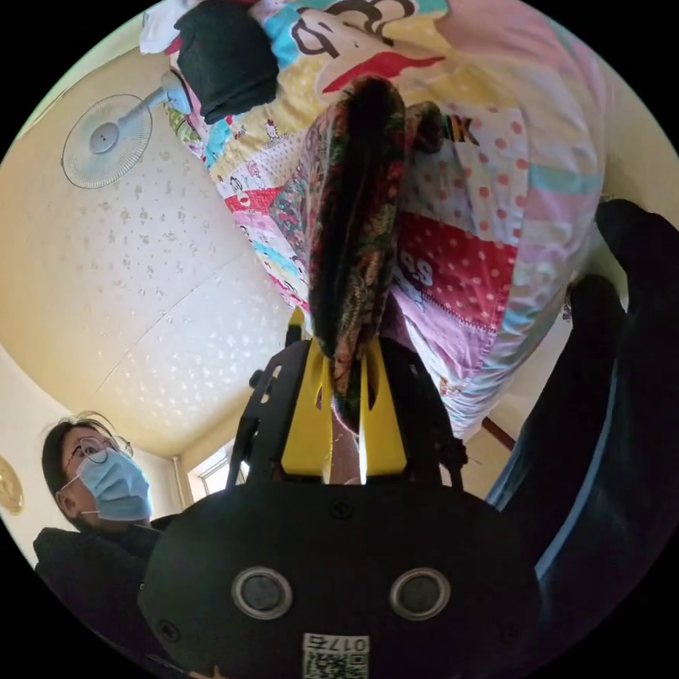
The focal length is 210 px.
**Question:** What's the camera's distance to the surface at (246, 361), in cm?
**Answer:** Approx. 178 cm

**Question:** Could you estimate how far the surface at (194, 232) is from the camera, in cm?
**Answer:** Approx. 104 cm

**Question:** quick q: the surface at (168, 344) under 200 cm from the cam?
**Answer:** Yes

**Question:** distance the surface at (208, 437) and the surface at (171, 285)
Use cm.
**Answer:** Approx. 163 cm

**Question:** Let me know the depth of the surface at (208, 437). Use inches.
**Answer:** Approx. 75 in

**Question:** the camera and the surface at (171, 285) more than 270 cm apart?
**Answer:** No

